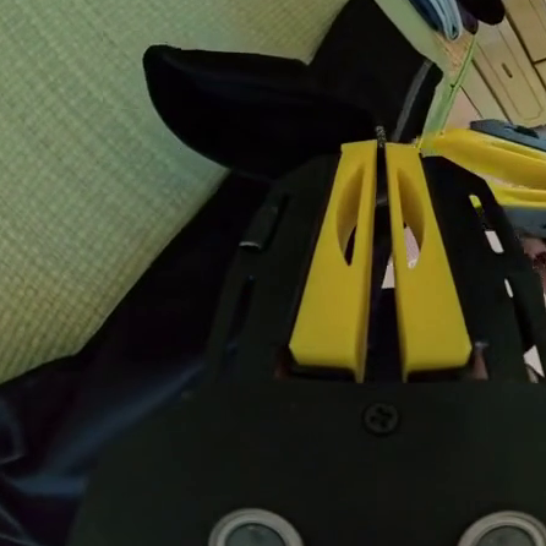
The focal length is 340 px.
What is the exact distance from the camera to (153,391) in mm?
292

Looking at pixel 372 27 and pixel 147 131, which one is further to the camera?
pixel 372 27

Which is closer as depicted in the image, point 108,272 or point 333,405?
point 333,405

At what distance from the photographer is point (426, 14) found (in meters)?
0.474

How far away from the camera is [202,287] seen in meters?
0.321

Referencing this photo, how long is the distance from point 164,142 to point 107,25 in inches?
5.43

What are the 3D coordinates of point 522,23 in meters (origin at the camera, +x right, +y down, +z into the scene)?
(1.161, -1.153, 1.034)

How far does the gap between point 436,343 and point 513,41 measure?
1926 mm

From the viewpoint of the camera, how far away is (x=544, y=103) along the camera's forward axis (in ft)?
4.530

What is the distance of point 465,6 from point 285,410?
73.3cm

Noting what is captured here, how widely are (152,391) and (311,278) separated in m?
0.258

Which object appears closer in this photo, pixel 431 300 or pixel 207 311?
pixel 431 300

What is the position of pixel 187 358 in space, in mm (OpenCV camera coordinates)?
(-75, 75, 309)

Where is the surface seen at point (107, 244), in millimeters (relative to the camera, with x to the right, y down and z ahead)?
(-150, -16, 305)

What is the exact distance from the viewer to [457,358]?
63 mm

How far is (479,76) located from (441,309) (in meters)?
2.079

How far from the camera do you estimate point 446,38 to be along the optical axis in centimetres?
50.9

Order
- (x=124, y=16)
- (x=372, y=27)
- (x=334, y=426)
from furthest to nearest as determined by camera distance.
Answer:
(x=372, y=27), (x=124, y=16), (x=334, y=426)

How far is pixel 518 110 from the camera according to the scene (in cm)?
153.9

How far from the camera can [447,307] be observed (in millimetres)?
69

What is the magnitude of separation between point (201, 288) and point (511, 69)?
196.0 cm

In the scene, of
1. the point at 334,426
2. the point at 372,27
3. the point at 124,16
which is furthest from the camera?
the point at 372,27

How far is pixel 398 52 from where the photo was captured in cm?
44.0
